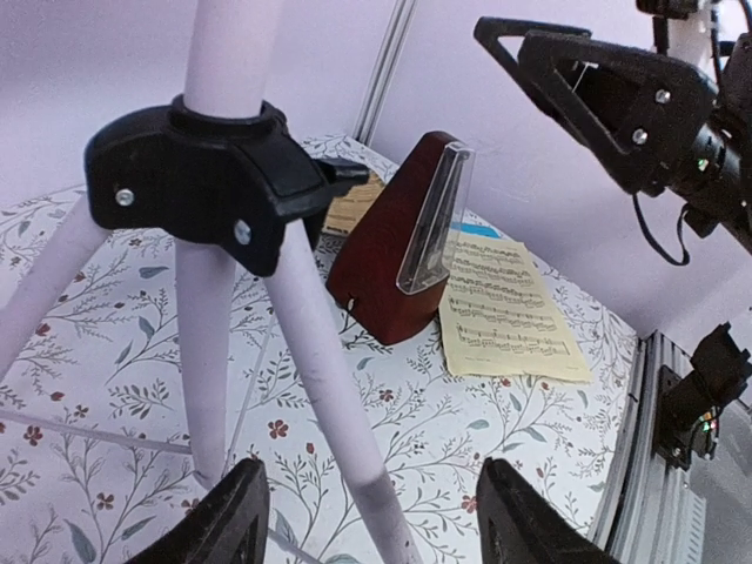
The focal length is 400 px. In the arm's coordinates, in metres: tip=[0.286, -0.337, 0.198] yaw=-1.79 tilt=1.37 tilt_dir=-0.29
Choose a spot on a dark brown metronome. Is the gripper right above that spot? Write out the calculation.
Dark brown metronome: at (390, 270)
Where the gripper would land: below the picture
Offset right in the picture ≈ 0.052 m
Offset up in the picture ≈ 0.252 m
Picture right, in the arm's axes = (cos(yaw), sin(yaw)) = (cos(-1.79), sin(-1.79)) = (-0.217, -0.976)
Picture up, in the arm's axes = (-sin(yaw), cos(yaw)) = (0.976, -0.217)
Move = offset right * picture right + offset up * picture up = 0.052 * (-0.217, -0.976) + 0.252 * (0.976, -0.217) = (0.235, -0.105) m
New position = tip + move = (0.286, -0.337) + (0.235, -0.105) = (0.521, -0.442) m
Distance to move = sqrt(0.235^2 + (-0.105)^2) = 0.257 m
Lined up (within 0.02 m)? 0.257 >= 0.02, so no
